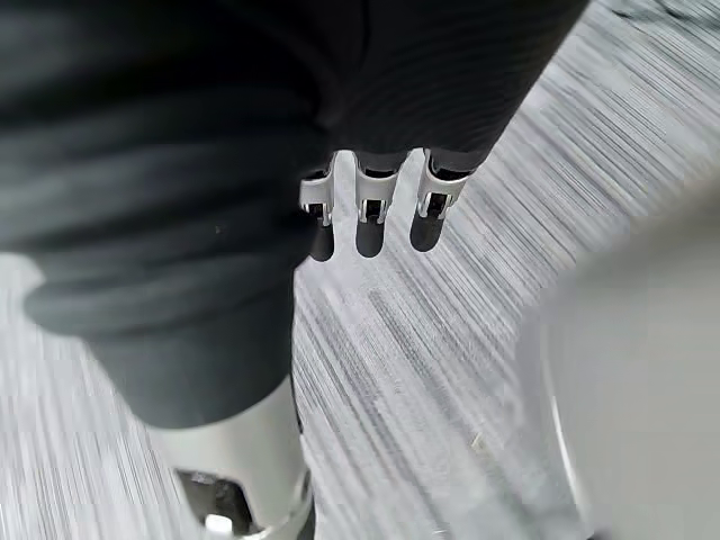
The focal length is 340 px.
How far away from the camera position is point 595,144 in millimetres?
493

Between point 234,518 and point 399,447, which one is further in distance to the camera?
point 399,447

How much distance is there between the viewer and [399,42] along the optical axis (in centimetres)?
5.5

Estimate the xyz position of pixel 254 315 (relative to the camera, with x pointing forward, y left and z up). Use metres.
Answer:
(0.059, 0.017, -0.006)

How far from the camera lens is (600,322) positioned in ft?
1.481

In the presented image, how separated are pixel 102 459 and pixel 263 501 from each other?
104.1 cm

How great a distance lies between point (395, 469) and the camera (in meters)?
0.528

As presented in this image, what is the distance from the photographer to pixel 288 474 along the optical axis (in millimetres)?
74

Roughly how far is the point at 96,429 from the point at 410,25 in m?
1.124

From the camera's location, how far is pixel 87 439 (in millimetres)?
871

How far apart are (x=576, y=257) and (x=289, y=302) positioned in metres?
0.527

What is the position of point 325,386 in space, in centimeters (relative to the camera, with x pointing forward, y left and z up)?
(60.4, 4.7, -18.3)

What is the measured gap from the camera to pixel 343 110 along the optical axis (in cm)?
6.5

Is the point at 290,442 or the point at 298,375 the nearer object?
the point at 290,442

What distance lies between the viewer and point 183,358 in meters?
0.055

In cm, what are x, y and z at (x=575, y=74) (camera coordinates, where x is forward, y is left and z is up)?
(52.3, -34.5, 32.4)

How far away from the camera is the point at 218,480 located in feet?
0.216

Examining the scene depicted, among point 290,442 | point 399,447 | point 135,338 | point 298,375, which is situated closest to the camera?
point 135,338

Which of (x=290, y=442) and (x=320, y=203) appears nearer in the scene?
(x=290, y=442)

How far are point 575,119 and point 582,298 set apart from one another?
272 mm

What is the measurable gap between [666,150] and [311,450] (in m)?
0.702

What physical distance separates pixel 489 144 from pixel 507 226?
48.1 centimetres

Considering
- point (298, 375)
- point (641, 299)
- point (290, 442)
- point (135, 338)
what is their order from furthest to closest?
point (298, 375), point (641, 299), point (290, 442), point (135, 338)
